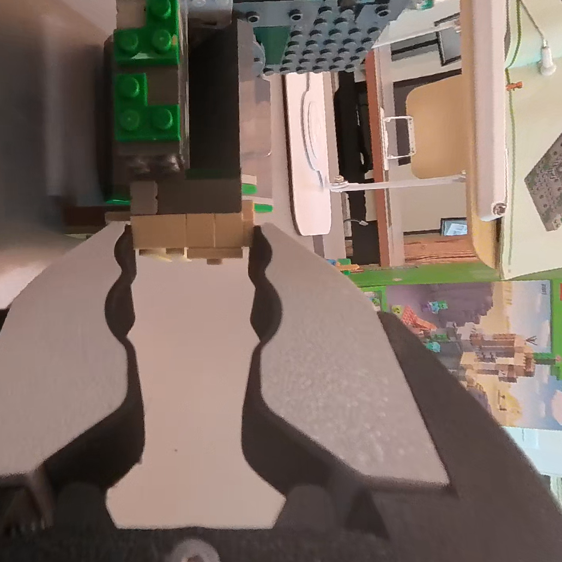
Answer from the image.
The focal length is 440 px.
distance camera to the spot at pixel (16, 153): 12.7 cm
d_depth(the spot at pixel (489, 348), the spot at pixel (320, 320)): 50.3 cm
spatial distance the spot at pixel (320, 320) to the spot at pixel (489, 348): 55.8 cm
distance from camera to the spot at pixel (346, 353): 8.8 cm
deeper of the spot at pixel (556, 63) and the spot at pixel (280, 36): the spot at pixel (556, 63)
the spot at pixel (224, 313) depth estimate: 27.7 cm
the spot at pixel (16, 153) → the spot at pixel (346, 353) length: 11.9 cm
